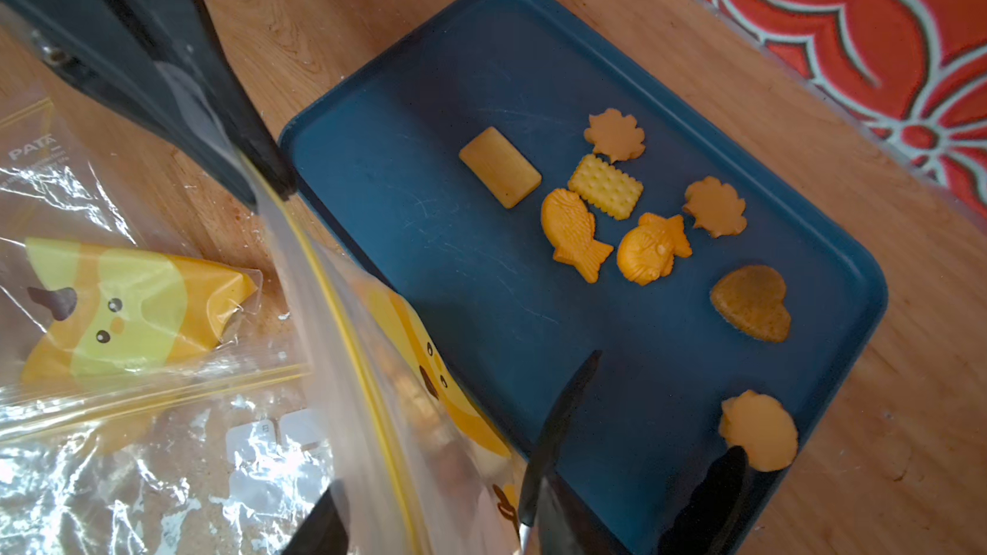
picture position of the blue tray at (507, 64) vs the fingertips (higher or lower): higher
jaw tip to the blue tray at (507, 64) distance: 324 mm
